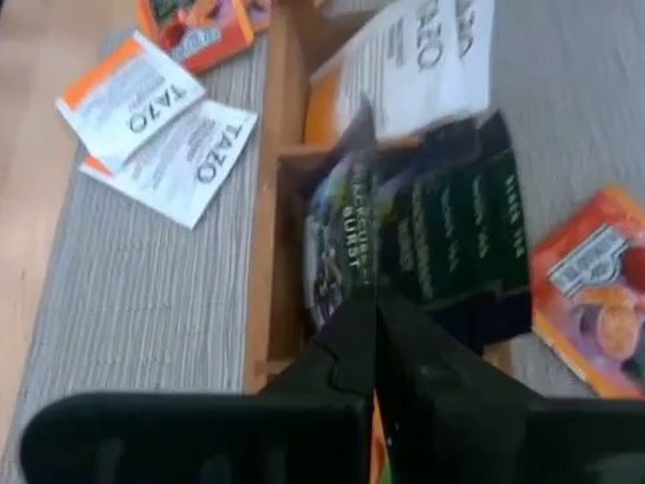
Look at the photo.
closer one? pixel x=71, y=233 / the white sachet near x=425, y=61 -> the white sachet near x=425, y=61
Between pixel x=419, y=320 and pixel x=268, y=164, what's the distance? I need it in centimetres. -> around 9.3 cm
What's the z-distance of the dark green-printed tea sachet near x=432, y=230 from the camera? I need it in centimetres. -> around 12.5 cm
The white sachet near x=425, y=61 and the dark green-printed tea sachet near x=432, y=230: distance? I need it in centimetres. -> around 6.3 cm
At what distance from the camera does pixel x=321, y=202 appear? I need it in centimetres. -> around 15.5 cm
